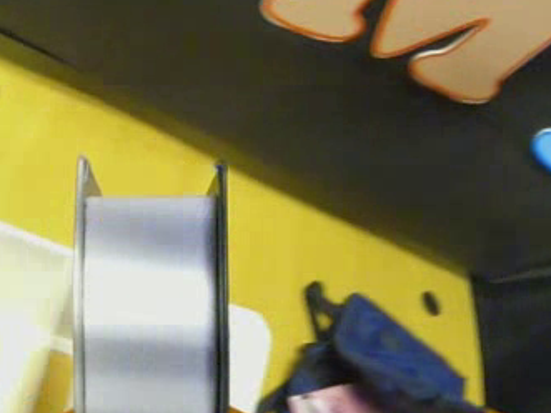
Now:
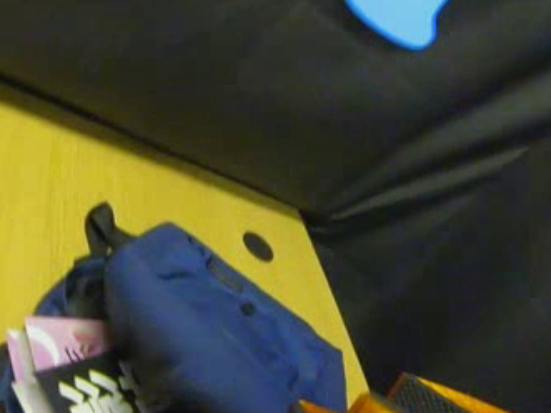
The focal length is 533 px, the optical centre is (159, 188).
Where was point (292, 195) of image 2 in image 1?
[465, 261]
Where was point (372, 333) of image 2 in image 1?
[500, 364]
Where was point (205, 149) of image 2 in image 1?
[412, 227]
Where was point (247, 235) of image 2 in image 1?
[424, 294]
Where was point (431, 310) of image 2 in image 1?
[550, 363]
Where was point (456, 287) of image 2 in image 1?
out of view
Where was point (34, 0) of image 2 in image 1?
[311, 128]
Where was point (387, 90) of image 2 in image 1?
out of view
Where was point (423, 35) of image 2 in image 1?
out of view
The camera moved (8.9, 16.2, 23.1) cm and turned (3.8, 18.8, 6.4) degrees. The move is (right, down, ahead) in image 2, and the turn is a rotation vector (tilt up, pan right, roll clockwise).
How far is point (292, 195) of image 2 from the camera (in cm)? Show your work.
Match in image 1: (465, 261)
Lens distortion: too large to triangulate
Estimated depth ≈ 78.7 cm
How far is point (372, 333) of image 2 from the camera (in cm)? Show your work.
Match in image 1: (500, 364)
Lens distortion: too large to triangulate
Estimated depth ≈ 87.4 cm
